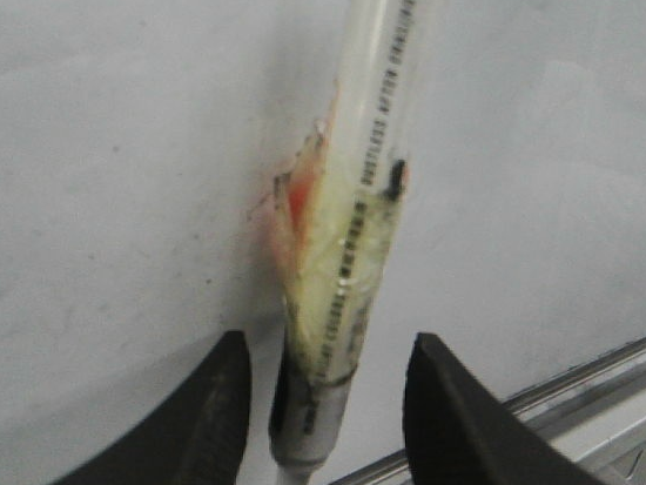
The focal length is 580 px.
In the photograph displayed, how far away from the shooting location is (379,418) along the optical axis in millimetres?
180

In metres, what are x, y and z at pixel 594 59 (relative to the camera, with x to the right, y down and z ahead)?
(0.073, -0.049, 0.152)

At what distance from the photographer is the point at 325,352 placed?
104 mm

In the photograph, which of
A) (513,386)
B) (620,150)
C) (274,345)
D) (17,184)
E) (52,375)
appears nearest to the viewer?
(17,184)

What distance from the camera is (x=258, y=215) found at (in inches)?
4.77

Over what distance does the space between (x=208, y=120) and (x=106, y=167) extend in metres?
0.020

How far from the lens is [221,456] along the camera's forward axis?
0.289 feet

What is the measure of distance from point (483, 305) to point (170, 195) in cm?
10.9

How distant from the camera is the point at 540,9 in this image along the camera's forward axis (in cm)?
13.4

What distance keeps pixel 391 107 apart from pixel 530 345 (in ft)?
0.478

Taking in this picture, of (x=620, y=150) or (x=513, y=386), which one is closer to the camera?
(x=620, y=150)

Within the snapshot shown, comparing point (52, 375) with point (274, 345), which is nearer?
point (52, 375)

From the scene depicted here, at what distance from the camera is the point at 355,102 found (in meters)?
0.088

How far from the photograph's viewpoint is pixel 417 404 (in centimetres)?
10.7

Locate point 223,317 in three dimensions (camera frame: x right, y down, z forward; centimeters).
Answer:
(-2.2, 1.7, 13.0)

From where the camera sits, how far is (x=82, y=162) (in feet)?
0.324

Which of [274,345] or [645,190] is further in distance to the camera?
[645,190]

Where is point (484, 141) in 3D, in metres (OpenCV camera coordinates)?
(0.041, -0.026, 0.145)

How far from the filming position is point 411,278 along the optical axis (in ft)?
0.513

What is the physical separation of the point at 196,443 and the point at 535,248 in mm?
134

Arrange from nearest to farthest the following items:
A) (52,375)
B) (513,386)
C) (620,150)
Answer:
(52,375) < (620,150) < (513,386)

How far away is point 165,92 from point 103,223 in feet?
0.086
